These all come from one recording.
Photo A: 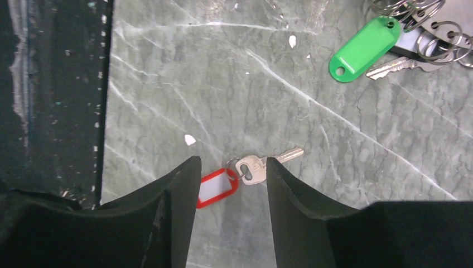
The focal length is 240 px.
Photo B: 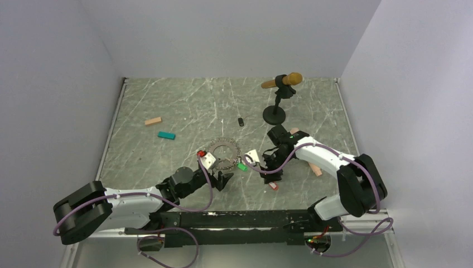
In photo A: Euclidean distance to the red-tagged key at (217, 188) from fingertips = 5.9 cm.
